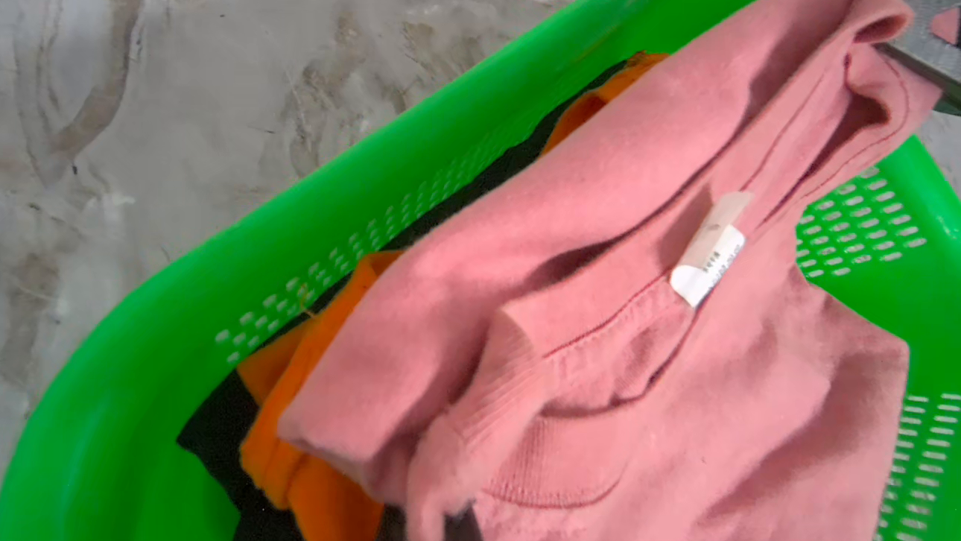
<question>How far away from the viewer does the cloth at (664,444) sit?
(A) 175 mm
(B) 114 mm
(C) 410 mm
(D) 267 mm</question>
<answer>A</answer>
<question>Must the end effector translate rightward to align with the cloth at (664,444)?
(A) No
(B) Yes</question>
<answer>B</answer>
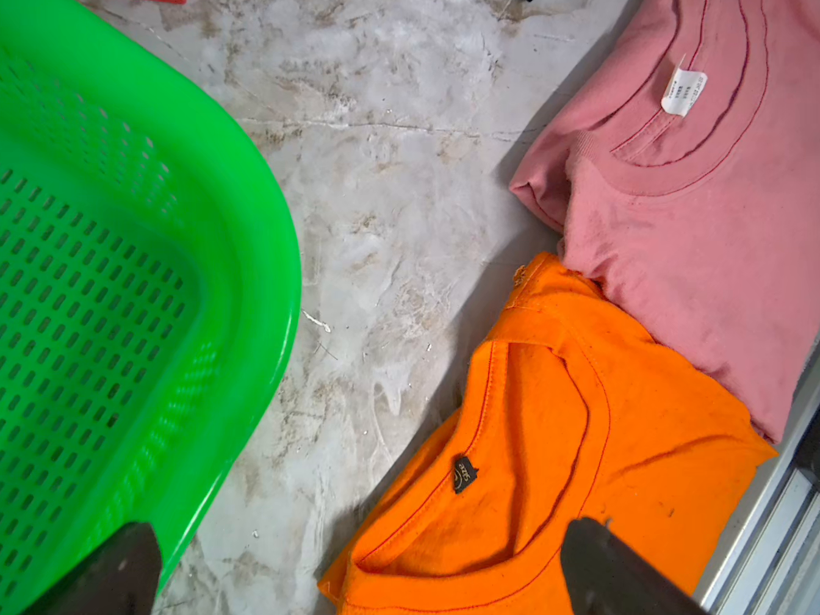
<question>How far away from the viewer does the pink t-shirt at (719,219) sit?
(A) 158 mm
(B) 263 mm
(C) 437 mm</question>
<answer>B</answer>
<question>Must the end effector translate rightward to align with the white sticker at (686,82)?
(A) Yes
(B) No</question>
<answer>A</answer>
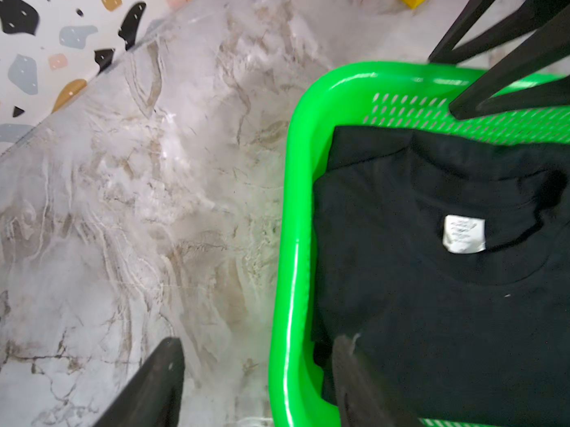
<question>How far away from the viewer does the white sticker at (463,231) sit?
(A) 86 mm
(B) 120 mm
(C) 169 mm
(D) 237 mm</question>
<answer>D</answer>
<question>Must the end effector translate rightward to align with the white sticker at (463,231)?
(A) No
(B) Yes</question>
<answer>B</answer>
